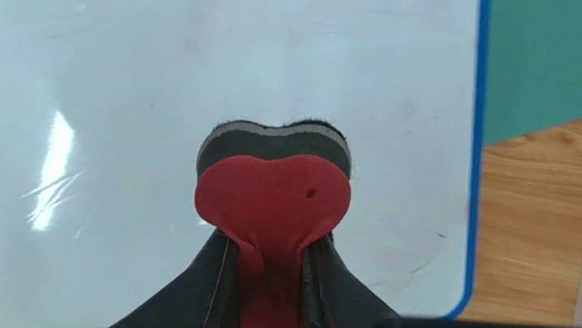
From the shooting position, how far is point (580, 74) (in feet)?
1.260

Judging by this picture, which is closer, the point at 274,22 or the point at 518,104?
the point at 274,22

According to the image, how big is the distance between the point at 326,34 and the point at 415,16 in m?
0.043

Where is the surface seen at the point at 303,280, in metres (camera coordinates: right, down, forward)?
(0.003, 0.026, 0.117)

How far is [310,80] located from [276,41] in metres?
0.023

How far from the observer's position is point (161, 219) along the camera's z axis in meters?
0.204

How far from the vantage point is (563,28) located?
39.1cm

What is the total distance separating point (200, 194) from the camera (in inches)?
4.67

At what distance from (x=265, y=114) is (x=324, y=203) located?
11.0 centimetres

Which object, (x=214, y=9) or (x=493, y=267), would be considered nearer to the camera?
(x=214, y=9)

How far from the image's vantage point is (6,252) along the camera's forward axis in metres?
0.206

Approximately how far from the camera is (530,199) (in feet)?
1.150

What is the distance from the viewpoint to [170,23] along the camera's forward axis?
20.2cm

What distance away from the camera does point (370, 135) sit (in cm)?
24.8

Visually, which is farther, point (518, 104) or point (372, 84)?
point (518, 104)

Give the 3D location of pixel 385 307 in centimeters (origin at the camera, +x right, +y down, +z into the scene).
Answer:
(1.7, 2.5, 9.2)

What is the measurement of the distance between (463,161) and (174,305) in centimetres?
21.1

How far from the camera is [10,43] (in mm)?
180

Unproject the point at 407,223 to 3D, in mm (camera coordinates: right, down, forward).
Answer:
(60, 31, 269)

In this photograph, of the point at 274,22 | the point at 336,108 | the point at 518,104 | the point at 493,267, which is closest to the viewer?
the point at 274,22

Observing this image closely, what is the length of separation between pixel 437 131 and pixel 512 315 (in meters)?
0.145

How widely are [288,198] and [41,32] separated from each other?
121mm

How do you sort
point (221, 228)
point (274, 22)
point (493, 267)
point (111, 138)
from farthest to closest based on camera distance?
point (493, 267) > point (274, 22) > point (111, 138) > point (221, 228)
